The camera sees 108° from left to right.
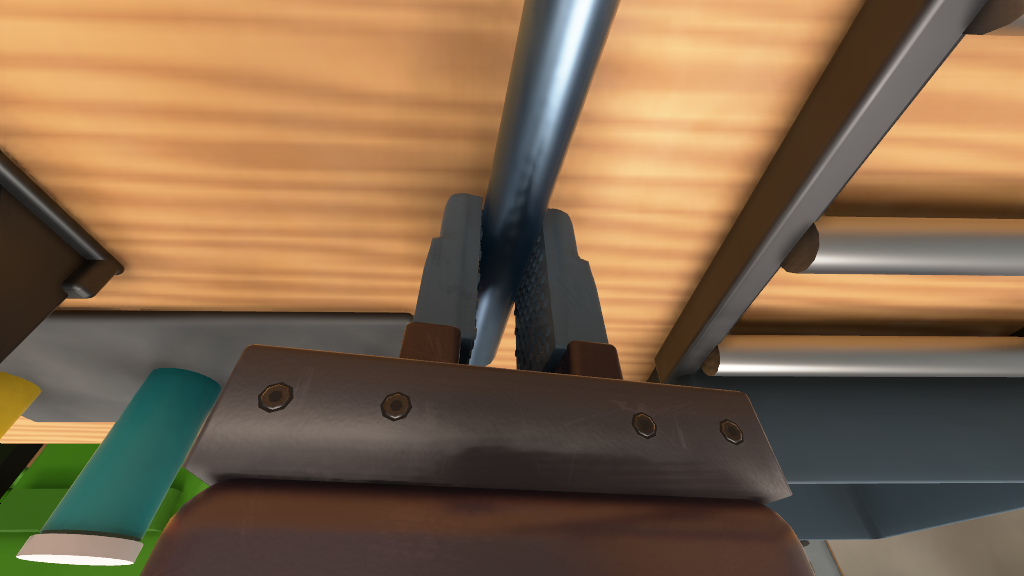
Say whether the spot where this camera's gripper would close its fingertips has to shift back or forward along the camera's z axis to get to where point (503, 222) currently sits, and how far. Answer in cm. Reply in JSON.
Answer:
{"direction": "back", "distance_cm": 2.8}

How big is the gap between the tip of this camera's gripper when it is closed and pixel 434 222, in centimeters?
4.5

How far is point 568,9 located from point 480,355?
0.12 m

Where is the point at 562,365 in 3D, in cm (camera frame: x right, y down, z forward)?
(1.1, 1.8, 8.6)

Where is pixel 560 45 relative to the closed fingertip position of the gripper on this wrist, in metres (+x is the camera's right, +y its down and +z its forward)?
(0.013, -0.031, -0.060)

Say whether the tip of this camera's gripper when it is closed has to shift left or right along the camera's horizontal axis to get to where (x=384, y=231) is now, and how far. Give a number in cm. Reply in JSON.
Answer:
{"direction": "left", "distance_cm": 5.2}

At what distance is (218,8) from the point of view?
10.5 cm

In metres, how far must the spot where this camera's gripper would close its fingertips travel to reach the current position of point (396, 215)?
0.06

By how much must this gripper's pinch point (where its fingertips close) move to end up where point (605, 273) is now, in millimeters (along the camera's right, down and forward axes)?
(50, 8, 56)

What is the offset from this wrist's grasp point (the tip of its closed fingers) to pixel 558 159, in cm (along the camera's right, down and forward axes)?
(1.5, -1.6, -4.0)

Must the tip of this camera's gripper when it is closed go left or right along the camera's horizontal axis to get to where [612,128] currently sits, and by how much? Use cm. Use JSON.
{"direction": "right", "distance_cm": 3.9}

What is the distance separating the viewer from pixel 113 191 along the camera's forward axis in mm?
149

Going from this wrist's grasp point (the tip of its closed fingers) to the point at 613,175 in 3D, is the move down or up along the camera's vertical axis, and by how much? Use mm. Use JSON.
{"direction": "up", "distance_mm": 29}

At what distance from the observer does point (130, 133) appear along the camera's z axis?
13.1 centimetres

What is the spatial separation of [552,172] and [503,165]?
0.01 meters

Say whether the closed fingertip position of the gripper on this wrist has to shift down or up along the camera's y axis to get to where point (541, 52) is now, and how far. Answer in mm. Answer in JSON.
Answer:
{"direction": "up", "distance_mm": 31}

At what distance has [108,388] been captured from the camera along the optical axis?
255 mm

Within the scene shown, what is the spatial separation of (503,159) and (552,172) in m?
0.01

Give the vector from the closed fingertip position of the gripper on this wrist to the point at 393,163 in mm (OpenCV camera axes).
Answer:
(-40, -32, 10)

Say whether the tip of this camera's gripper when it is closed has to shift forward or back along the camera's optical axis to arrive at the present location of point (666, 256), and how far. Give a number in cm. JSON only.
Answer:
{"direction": "forward", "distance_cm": 4.8}
